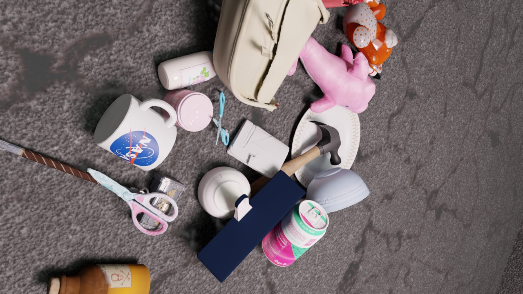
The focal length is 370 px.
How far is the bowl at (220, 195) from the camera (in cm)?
74.0
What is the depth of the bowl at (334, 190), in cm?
87.6
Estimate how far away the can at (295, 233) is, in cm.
83.3
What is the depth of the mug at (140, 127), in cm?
59.3
